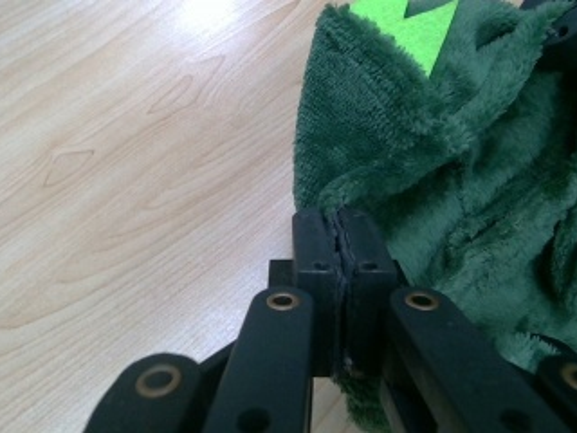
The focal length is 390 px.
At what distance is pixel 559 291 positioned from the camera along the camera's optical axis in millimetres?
165

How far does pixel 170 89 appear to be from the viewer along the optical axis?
0.238m

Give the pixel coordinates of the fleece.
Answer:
[482, 181]

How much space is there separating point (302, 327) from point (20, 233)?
193mm

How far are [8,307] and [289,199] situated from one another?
145 mm

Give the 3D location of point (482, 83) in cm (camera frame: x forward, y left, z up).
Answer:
(10.9, -5.4, 3.7)

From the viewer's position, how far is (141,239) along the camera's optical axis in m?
0.198

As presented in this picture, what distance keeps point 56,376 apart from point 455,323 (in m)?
0.176

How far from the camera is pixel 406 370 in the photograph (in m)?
0.068

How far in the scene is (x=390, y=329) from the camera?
0.071m

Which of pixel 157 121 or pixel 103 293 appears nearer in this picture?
pixel 103 293

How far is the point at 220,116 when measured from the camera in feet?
0.755

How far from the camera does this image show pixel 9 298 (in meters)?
0.186

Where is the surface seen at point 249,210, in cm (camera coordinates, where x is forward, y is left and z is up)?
(20.5, 2.0, 0.3)

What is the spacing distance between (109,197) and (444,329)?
190mm

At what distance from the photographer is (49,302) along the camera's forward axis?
18.5cm

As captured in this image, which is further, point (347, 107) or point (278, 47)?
point (278, 47)

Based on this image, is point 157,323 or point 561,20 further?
point 157,323
